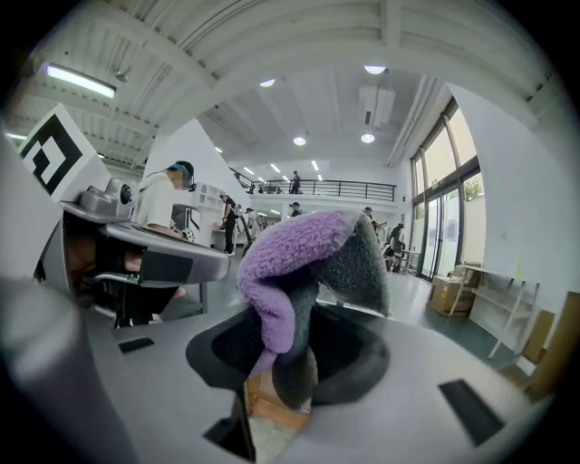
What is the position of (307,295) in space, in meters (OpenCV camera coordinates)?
(0.012, 0.045, 0.093)

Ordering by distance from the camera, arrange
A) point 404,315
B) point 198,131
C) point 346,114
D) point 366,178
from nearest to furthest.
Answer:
point 404,315 < point 198,131 < point 346,114 < point 366,178

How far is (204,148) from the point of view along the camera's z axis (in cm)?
305.7

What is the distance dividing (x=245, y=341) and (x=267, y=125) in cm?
558.2

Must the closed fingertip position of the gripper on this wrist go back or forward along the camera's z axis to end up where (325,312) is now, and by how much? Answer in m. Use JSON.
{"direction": "back", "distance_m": 0.025}

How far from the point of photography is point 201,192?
3175 millimetres

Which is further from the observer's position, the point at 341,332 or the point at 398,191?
the point at 398,191

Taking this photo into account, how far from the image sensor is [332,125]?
3.73m

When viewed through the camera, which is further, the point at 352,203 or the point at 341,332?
the point at 352,203

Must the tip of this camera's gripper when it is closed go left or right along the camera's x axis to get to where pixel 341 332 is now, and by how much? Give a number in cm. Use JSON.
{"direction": "right", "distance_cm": 3.6}

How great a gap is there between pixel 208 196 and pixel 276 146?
340.5 centimetres

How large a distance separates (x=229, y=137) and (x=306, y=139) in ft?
9.70

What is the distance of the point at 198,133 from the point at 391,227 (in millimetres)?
6904

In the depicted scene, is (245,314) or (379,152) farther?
(379,152)

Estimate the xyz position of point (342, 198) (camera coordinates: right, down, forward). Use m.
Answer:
(2.122, -1.452, 5.339)

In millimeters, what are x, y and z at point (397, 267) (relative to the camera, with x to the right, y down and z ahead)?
(3265, 1033, 3494)

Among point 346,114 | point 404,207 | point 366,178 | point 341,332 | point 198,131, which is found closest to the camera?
point 341,332

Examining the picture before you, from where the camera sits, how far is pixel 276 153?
17.209 ft

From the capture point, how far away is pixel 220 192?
3828 mm

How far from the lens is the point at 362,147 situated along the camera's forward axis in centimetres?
435.8

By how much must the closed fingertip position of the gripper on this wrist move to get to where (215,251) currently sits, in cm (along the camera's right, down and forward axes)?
(-6.3, -3.7, 1.1)

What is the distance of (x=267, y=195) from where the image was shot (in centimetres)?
595.0

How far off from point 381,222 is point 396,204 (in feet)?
3.03

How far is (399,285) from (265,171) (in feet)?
20.57

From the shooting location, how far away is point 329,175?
217.78 inches

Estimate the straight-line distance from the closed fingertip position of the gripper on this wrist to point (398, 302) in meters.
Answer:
2.47

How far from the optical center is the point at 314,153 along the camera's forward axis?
5.09m
